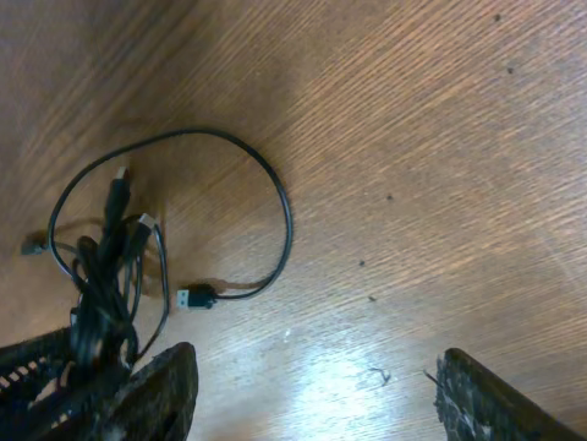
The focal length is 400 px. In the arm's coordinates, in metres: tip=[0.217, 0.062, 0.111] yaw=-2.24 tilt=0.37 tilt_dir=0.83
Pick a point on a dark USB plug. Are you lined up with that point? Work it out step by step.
Dark USB plug: at (196, 297)
Spot straight below the gripper: (409, 201)
Error right in the image ≈ -0.139 m
Error up in the image ≈ -0.088 m
Image right, in the arm's axes = (cos(yaw), sin(yaw)) = (cos(-2.24), sin(-2.24)) = (-0.620, -0.784)
Image up, in the arm's axes = (-sin(yaw), cos(yaw)) = (0.784, -0.620)
Move = error right × image right + error up × image up = -0.139 × (-0.620, -0.784) + (-0.088) × (0.784, -0.620) = (0.017, 0.164) m
Target = tip + move = (0.217, 0.062) + (0.017, 0.164) = (0.234, 0.226) m
Distance to move = √(0.017² + 0.164²) = 0.165 m
Lined up (within 0.02 m)? 0.165 ≥ 0.02, so no
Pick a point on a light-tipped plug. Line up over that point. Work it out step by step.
Light-tipped plug: at (120, 178)
Spot straight below the gripper: (409, 201)
Error right in the image ≈ -0.189 m
Error up in the image ≈ -0.008 m, after correcting for the viewing angle (in raw pixels, the point is above the landing spot)
Image right, in the arm's axes = (cos(yaw), sin(yaw)) = (cos(-2.24), sin(-2.24)) = (-0.620, -0.784)
Image up, in the arm's axes = (-sin(yaw), cos(yaw)) = (0.784, -0.620)
Move = error right × image right + error up × image up = -0.189 × (-0.620, -0.784) + (-0.008) × (0.784, -0.620) = (0.111, 0.153) m
Target = tip + move = (0.217, 0.062) + (0.111, 0.153) = (0.328, 0.215) m
Distance to move = √(0.111² + 0.153²) = 0.189 m
Lined up before moving (within 0.02 m)? 0.189 ≥ 0.02, so no
